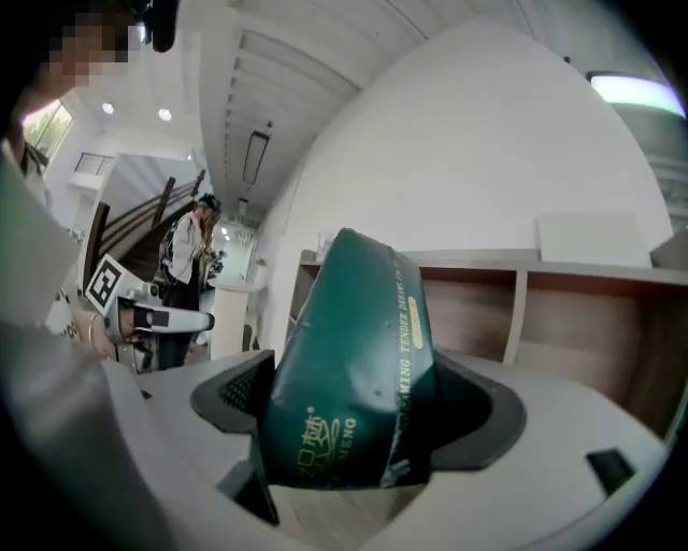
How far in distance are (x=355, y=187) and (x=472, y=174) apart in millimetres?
468

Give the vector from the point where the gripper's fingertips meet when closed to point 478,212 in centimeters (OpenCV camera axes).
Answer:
(27.5, -17.3, 15.5)

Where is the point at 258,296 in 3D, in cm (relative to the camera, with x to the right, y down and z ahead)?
(-118.9, 33.3, 206.1)

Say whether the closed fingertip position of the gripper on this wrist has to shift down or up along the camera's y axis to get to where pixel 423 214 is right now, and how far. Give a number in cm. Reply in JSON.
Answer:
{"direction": "up", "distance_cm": 19.6}

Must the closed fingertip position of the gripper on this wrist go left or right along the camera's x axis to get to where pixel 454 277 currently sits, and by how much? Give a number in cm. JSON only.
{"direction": "right", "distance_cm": 19.0}

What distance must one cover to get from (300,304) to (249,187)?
3377 millimetres

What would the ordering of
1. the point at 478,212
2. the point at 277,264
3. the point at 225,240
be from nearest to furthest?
the point at 478,212, the point at 277,264, the point at 225,240

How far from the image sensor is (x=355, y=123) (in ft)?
2.700

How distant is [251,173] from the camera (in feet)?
6.239

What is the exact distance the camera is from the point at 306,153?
170.9 cm

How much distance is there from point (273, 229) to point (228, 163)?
62.93 inches

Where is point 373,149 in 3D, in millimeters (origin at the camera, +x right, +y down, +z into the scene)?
(122, -532, 598)

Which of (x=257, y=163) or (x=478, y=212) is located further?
(x=257, y=163)

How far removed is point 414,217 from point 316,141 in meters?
1.787

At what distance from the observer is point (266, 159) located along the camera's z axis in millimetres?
2020

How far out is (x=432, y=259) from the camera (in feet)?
0.733

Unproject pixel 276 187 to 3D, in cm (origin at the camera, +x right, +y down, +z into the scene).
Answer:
(-129.6, -160.1, 274.5)

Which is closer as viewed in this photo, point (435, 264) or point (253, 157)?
point (435, 264)

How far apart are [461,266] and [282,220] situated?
191.3cm

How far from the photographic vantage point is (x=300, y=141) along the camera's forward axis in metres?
1.674

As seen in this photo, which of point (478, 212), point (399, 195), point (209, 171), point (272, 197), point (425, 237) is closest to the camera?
point (478, 212)

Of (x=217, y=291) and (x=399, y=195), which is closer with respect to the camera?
(x=399, y=195)

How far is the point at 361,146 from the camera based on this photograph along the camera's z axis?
0.682 metres

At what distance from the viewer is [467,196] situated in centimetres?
28.4

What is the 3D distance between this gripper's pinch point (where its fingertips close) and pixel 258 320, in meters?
2.021

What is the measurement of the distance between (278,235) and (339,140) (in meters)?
1.148

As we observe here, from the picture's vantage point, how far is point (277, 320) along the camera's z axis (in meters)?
1.166
